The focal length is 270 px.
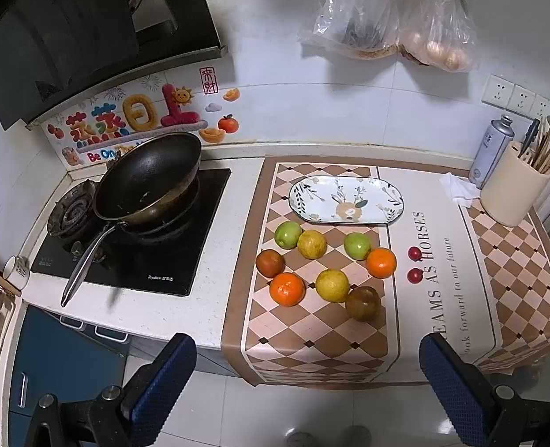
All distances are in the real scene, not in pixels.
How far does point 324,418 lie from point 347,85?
1.22 meters

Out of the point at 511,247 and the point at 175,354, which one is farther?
the point at 511,247

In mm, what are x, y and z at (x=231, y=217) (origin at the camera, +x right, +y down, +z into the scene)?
(-105, -15, 652)

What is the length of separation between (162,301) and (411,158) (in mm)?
763

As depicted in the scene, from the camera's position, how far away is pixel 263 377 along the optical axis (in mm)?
540

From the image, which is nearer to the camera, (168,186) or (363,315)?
(363,315)

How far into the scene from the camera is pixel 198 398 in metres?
1.03

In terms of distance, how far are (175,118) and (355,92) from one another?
51.2cm

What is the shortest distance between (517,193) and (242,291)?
2.288ft

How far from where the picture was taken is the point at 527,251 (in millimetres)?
478

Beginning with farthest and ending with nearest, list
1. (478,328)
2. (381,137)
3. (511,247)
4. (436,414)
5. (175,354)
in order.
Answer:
(436,414) > (381,137) > (511,247) > (478,328) > (175,354)

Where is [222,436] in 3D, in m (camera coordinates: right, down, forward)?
(-0.267, 0.927, 0.907)

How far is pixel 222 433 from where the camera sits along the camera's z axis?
91.5 cm

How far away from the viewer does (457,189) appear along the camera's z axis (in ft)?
2.04

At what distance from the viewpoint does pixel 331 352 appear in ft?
1.38

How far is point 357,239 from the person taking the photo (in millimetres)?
512

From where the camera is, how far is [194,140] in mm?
632

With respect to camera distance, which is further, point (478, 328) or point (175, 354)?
point (478, 328)

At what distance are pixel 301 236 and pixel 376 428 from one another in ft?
3.17

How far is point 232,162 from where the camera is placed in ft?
2.63

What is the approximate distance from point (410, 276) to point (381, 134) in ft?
1.37

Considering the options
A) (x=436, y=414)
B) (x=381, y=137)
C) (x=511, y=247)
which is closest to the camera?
(x=511, y=247)

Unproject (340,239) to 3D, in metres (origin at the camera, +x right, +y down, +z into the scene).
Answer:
(0.142, 0.035, 0.572)
